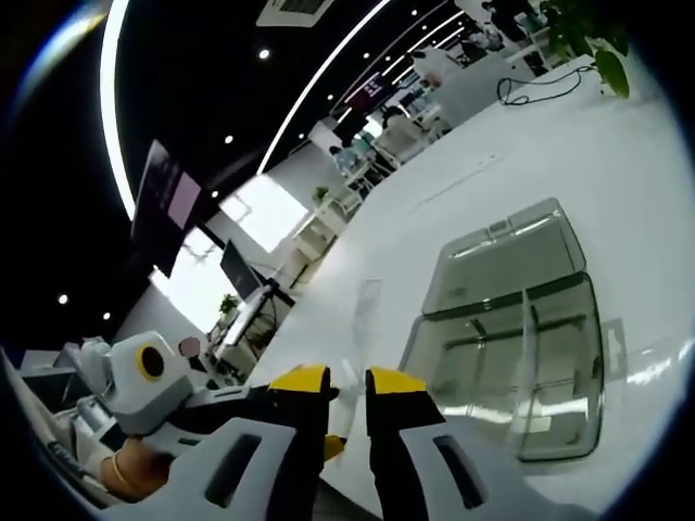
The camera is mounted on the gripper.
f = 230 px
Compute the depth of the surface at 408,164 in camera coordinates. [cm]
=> 101.6 cm
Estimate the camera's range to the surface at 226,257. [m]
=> 0.890 m
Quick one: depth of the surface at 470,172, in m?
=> 0.427 m
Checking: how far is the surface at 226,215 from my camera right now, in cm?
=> 467.2 cm
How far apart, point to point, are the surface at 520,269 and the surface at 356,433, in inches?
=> 9.2 in
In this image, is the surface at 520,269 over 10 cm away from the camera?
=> yes
